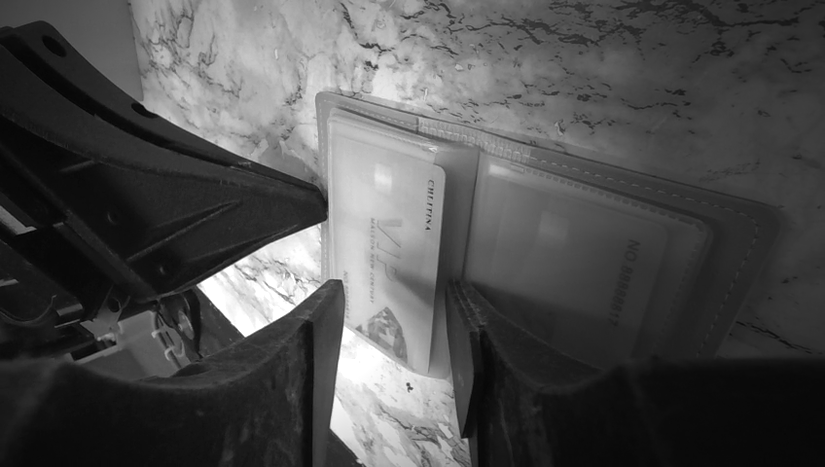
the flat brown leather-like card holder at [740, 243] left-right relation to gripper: right
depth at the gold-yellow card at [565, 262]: 12.0cm
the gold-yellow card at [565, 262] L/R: right
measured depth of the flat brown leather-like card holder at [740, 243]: 9.5cm
